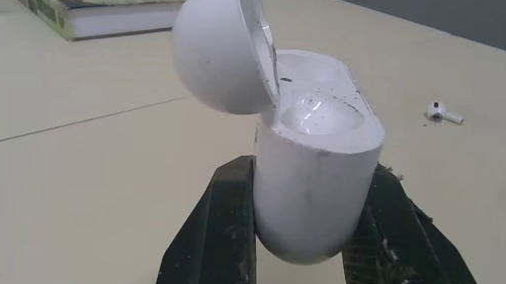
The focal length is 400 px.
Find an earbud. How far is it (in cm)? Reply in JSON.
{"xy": [437, 112], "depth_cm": 32.9}
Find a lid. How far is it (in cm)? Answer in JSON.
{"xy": [224, 44], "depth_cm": 5.9}
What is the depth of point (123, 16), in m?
0.413
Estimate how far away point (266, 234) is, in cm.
7.3
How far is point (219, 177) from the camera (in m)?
0.078
